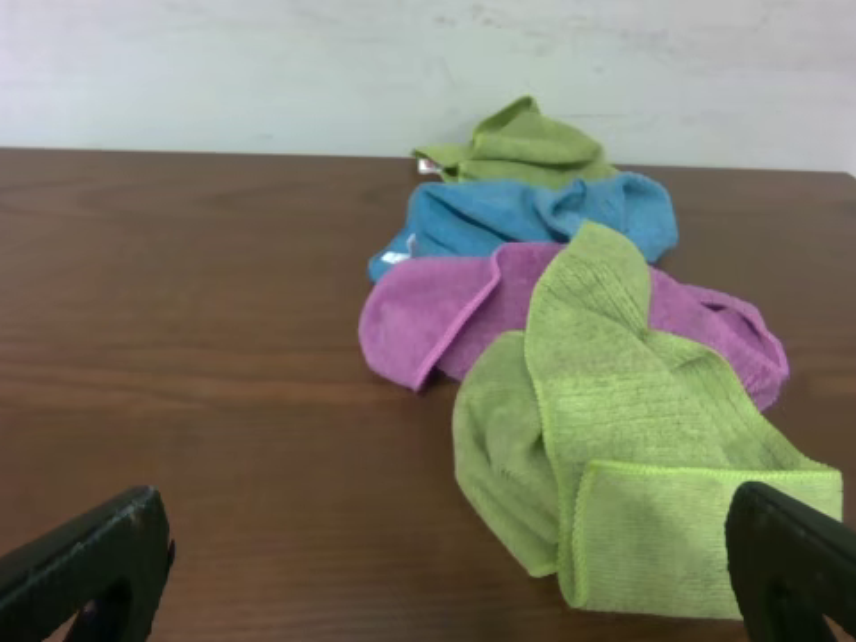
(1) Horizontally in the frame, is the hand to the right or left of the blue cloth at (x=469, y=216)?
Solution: left
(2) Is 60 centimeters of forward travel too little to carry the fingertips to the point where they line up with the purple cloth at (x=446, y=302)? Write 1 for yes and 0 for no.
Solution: 0
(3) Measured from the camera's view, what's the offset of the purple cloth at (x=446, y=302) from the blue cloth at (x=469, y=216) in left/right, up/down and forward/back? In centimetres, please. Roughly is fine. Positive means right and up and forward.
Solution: [-2, -7, -12]
